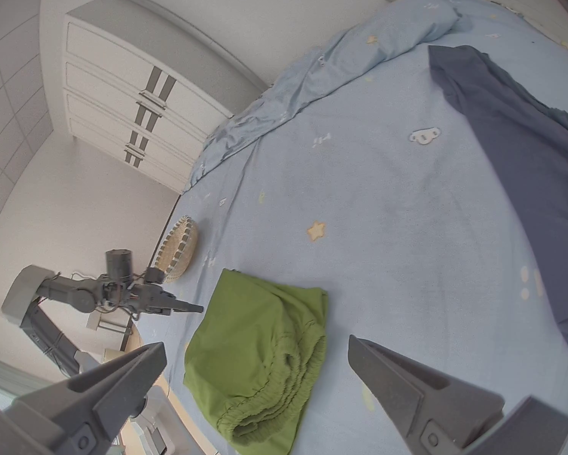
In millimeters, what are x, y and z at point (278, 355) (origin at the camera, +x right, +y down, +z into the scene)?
(-2, 151, 206)

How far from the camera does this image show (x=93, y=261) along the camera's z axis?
2168mm

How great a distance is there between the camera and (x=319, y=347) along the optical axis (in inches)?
8.08

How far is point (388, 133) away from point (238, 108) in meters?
1.30

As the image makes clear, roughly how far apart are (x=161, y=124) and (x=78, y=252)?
252.9cm

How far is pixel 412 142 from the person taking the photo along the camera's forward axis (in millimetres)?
283

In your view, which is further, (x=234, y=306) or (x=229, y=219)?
(x=229, y=219)

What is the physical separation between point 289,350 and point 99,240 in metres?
3.48

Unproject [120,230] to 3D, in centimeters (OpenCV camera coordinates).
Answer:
(-253.7, -1.0, 244.6)

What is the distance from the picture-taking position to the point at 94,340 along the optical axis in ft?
6.43

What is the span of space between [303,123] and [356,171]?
304 mm

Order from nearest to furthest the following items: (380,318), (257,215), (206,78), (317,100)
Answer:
(380,318), (257,215), (317,100), (206,78)

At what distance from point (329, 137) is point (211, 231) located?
0.45 meters

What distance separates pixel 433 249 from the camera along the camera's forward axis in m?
0.20

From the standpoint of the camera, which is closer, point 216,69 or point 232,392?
point 232,392

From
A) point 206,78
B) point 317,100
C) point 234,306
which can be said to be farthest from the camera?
point 206,78

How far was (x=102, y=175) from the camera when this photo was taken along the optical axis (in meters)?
2.19

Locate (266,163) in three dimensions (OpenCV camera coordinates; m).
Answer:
(-0.049, -0.194, 0.587)

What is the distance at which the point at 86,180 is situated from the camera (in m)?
2.05

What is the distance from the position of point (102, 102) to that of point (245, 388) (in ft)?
7.19

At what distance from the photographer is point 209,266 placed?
1.712ft

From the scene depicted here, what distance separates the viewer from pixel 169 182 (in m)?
2.20

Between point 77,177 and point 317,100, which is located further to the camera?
point 77,177
